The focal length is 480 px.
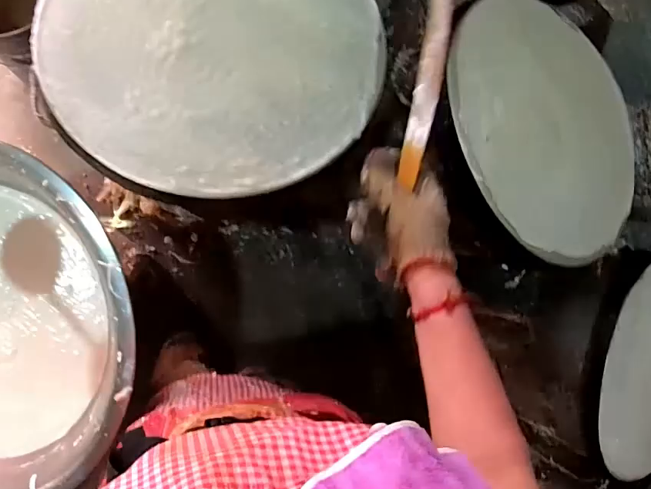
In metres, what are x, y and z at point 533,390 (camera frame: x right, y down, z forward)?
(0.414, 0.254, 0.816)

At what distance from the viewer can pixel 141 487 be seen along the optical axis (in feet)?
0.873

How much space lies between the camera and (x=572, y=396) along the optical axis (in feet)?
2.364

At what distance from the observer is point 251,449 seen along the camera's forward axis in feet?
0.990

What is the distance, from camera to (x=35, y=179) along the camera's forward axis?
20.65 inches

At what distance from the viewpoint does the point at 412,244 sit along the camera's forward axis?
43.3cm

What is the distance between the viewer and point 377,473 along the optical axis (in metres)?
0.253

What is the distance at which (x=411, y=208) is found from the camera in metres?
0.446

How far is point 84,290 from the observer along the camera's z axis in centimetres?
63.1

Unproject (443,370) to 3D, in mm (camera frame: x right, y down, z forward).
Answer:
(109, 106, 404)

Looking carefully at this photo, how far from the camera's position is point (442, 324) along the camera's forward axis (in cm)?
41.5

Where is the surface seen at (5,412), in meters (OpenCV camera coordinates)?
(-0.490, 0.258, 0.578)
